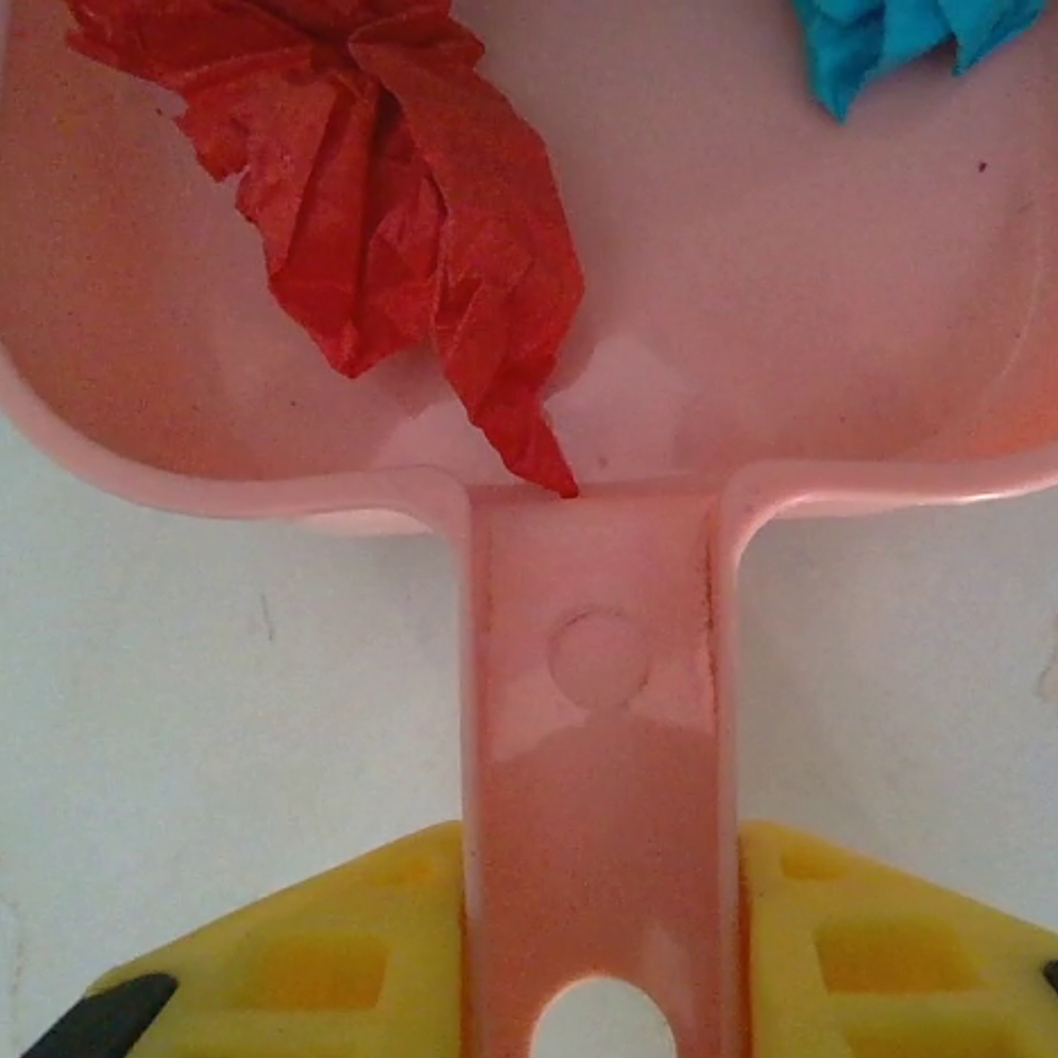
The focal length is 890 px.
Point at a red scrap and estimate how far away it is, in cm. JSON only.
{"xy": [390, 182], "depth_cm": 11.0}
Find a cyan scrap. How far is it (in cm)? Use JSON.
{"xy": [900, 35], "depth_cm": 11.4}
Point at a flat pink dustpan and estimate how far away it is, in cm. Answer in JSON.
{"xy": [619, 338], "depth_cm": 12.6}
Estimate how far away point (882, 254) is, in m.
0.120
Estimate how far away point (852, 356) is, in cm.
12.1
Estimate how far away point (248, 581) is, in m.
0.135
